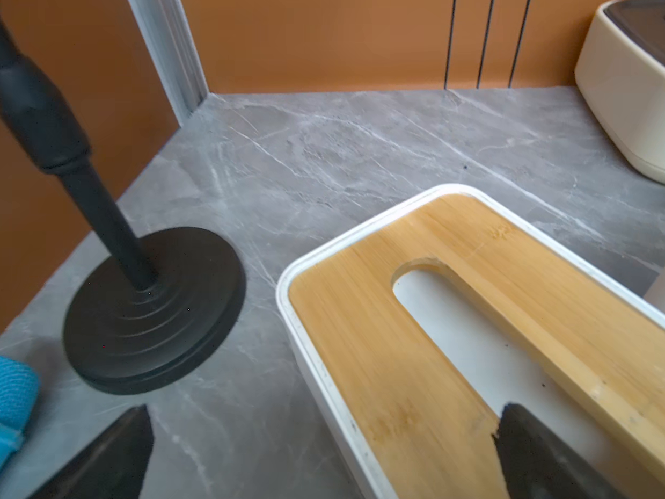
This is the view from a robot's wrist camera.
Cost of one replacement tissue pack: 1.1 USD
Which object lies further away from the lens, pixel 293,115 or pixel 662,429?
pixel 293,115

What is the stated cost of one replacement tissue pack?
The stated cost of one replacement tissue pack is 1.1 USD.

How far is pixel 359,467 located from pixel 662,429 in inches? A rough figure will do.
4

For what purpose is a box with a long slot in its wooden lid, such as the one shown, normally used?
It is normally used to hold and dispense tissues.

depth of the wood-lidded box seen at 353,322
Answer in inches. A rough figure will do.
6

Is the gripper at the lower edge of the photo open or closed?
The gripper is open.

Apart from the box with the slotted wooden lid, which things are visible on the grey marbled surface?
A black stand with a round base, a blue textured item, and a cream-coloured container with a dark top.

